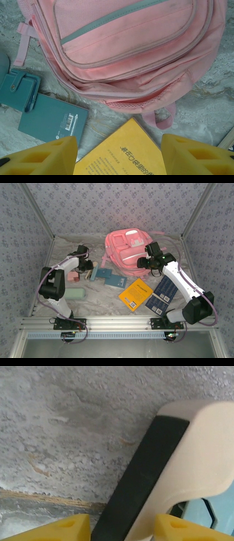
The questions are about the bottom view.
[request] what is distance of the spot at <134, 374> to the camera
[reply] 12.1 centimeters
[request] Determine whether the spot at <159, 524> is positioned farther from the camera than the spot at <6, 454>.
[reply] no
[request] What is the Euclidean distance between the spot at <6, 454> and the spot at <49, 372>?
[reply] 5.0 centimeters
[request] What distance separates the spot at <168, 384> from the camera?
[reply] 12.5 centimeters
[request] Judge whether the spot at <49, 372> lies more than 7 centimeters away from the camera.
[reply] yes
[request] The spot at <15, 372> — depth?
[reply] 11.2 centimeters
